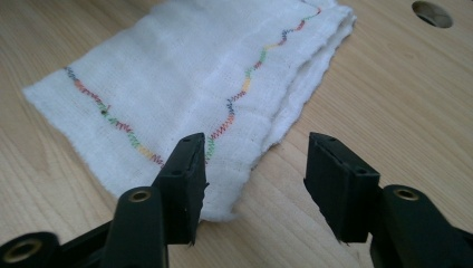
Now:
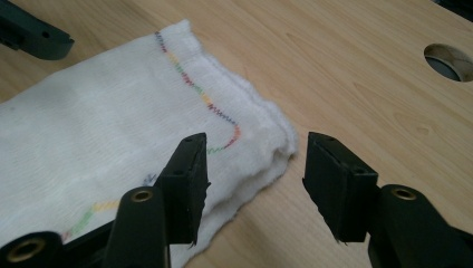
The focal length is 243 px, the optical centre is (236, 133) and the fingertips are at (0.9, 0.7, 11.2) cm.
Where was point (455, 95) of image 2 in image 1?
[436, 37]
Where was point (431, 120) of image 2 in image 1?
[415, 50]
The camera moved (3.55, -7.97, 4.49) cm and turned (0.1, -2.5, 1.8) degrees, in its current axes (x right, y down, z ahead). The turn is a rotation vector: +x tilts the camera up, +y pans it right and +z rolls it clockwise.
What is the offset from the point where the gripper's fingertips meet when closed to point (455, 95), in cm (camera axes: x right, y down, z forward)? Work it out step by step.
Same point in image 1: (436, 37)
Lens distortion: small
Without the rotation = (436, 37) rotated by (-0.1, 2.5, -1.8) degrees = (451, 27)
Disparity in y = 27 - 95 = -68 px
Pixels from centre = 27 - 133 = -106 px
Depth = (focal length * move down - pixels from centre * move ahead) / disparity = (243 * (-7.97) - (-106) * 4.49) / (-68) = (-1936.71 - (-475.94)) / (-68) = -1460.77 / (-68) = 21.5 cm
Right of the camera ~ 19.6 cm
Down from the camera ~ -3.4 cm
From the fingertips = (right, down, depth) - fingertips = (19.6, -3.4, 21.5) - (0.9, 0.7, 11.2) = (18.7, -4.1, 10.3) cm
Would the fingertips close on that exact spot? no
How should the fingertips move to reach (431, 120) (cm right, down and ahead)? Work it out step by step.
Same point in image 1: (415, 50)
Lens distortion: small
Without the rotation = (415, 50) rotated by (-0.1, 2.5, -1.8) degrees = (429, 42)
Disparity in y = 42 - 120 = -78 px
Pixels from centre = 42 - 133 = -91 px
Depth = (focal length * move down - pixels from centre * move ahead) / disparity = (243 * (-7.97) - (-91) * 4.49) / (-78) = (-1936.71 - (-408.59)) / (-78) = -1528.12 / (-78) = 19.6 cm
Right of the camera ~ 15.9 cm
Down from the camera ~ -1.1 cm
From the fingertips = (right, down, depth) - fingertips = (15.9, -1.1, 19.6) - (0.9, 0.7, 11.2) = (15.0, -1.8, 8.4) cm
Would the fingertips close on that exact spot? no
